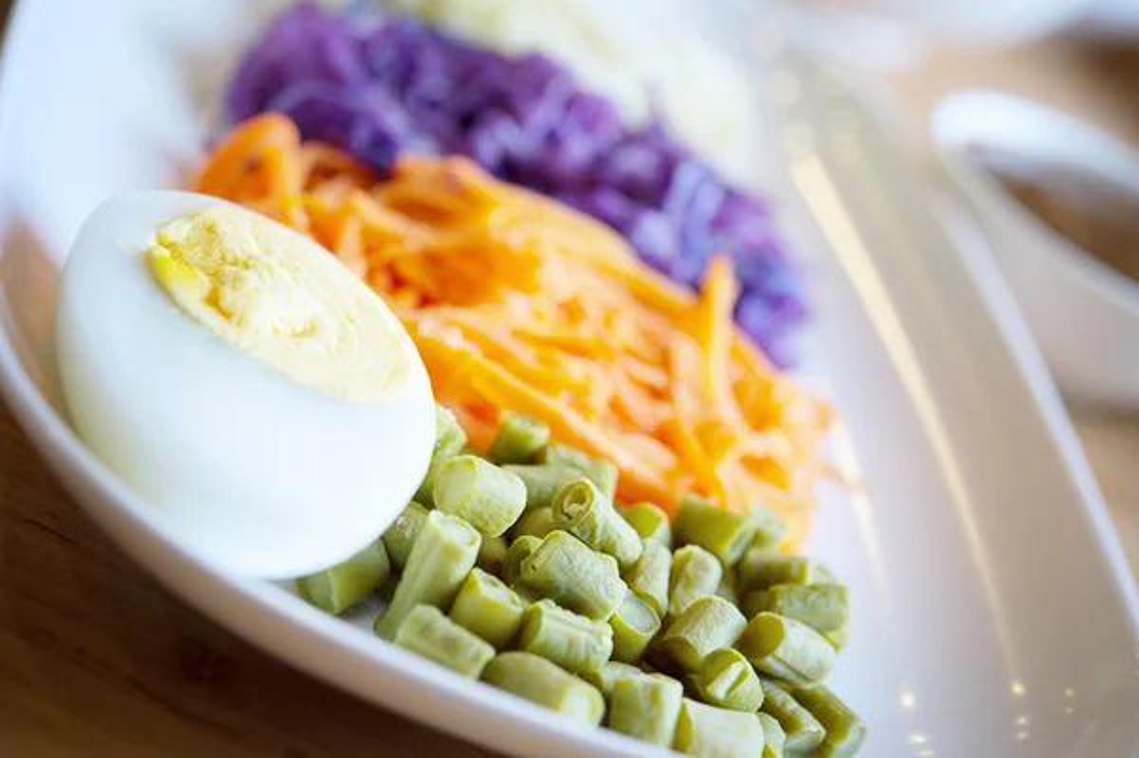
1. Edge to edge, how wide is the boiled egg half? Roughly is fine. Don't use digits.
Four centimetres
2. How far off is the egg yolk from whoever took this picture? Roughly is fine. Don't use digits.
Twenty-two centimetres
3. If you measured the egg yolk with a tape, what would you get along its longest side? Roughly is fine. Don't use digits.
Four centimetres
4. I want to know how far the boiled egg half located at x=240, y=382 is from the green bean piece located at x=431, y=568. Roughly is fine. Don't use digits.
Three centimetres
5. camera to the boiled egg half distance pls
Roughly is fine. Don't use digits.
Twenty-one centimetres
